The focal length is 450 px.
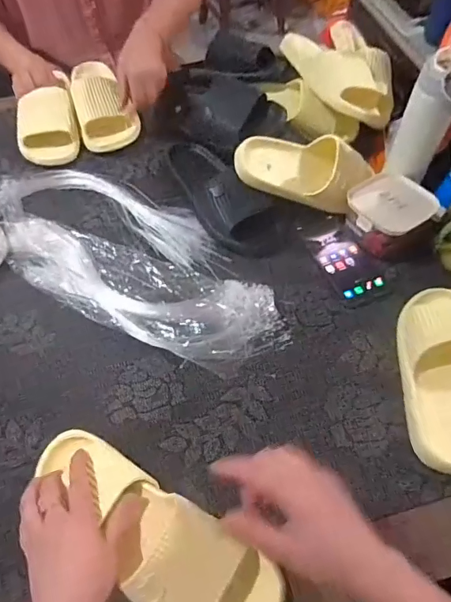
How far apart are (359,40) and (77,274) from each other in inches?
29.05

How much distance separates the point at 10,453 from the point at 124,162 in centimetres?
52.9

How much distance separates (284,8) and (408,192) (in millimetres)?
2047

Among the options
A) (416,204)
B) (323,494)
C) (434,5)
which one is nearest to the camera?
(323,494)

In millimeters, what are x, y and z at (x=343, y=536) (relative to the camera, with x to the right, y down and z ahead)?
(95, 189, 348)

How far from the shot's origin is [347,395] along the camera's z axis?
56.3 centimetres

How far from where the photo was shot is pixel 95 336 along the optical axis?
1.965 feet

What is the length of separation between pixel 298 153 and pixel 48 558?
626 millimetres

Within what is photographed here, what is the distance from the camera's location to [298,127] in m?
0.774

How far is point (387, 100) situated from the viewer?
2.790ft

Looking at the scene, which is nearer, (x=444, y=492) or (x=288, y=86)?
(x=444, y=492)

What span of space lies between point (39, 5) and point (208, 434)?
90.6 centimetres

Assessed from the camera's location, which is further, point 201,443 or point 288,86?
point 288,86

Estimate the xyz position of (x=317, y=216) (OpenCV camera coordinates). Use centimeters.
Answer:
(14.6, -13.2, 72.4)

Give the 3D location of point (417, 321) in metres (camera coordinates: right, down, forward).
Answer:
(0.248, 0.028, 0.584)

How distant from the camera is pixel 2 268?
2.178 ft

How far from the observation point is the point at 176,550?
383 mm

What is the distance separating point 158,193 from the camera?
0.759 m

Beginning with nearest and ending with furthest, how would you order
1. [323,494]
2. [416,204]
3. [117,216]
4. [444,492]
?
[323,494] → [444,492] → [416,204] → [117,216]

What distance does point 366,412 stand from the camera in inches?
21.60

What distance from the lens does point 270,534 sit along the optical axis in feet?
1.138

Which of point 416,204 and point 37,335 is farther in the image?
point 416,204

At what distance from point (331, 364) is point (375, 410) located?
0.080 m
